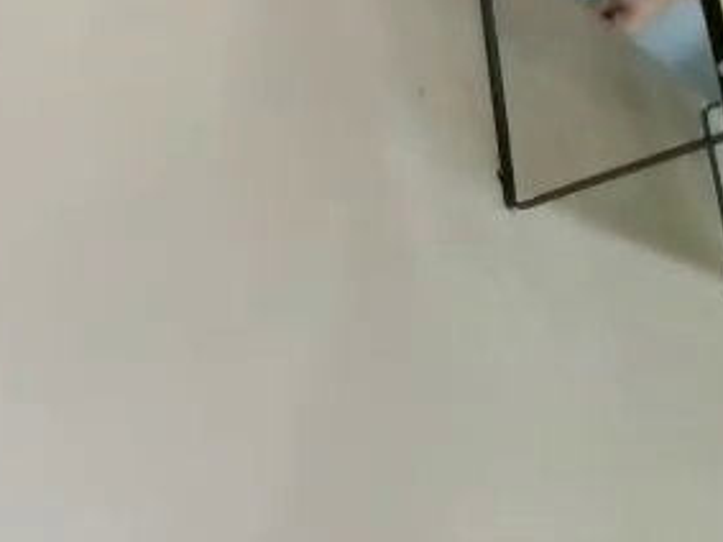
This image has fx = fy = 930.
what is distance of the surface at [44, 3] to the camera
Maybe 35.3 cm.

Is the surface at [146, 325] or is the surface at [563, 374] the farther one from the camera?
My answer is the surface at [563, 374].

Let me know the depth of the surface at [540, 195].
Its depth is about 58.6 cm.

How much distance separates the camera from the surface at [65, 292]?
It's 33.1 cm away.

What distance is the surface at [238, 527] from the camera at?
I'd estimate 35.8 cm.

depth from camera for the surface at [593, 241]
The surface at [593, 241] sits about 64.3 cm away.

